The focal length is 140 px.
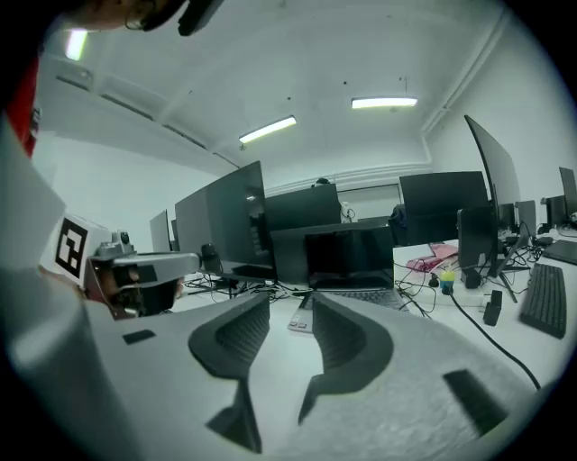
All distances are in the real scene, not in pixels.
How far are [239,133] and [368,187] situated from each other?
11.556 feet

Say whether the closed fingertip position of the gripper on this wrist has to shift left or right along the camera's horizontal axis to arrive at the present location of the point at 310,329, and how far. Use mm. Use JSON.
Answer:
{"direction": "right", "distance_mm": 60}

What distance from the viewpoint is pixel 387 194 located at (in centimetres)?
298.8

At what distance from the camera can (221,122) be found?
2.366 metres

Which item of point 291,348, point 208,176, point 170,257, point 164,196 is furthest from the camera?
point 208,176

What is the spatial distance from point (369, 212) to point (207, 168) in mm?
4345

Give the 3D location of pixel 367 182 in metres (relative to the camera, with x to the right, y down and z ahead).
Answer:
(1.968, -1.127, 3.054)

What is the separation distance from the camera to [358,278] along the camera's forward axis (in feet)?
1.445

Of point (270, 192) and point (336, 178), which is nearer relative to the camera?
point (336, 178)

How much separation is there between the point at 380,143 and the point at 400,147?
0.518 m

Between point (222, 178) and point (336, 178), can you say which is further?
point (336, 178)

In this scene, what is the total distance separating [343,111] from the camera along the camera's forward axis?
2314 mm

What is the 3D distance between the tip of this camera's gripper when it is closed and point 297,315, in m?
0.324

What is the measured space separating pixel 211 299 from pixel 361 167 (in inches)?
136.40

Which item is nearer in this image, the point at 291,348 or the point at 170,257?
the point at 170,257

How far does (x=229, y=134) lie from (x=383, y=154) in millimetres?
3754

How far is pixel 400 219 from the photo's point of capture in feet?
4.831

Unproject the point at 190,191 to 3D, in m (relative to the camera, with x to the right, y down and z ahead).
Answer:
(-2.202, -0.796, 2.586)

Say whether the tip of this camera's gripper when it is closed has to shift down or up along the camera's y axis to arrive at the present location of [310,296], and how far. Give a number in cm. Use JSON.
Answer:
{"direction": "down", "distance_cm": 19.9}

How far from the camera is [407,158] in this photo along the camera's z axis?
2345mm

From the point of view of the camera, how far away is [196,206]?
52.3 centimetres

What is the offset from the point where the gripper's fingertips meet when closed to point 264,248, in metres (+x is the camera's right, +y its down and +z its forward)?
(-0.064, 0.008, 0.275)

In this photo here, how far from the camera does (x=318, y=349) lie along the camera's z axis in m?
0.232

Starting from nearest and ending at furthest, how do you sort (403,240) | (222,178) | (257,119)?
(222,178), (403,240), (257,119)

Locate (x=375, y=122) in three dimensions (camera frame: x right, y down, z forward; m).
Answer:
(2.046, -2.498, 2.411)

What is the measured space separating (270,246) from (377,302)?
36.5cm

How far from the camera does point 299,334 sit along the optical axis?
0.290 meters
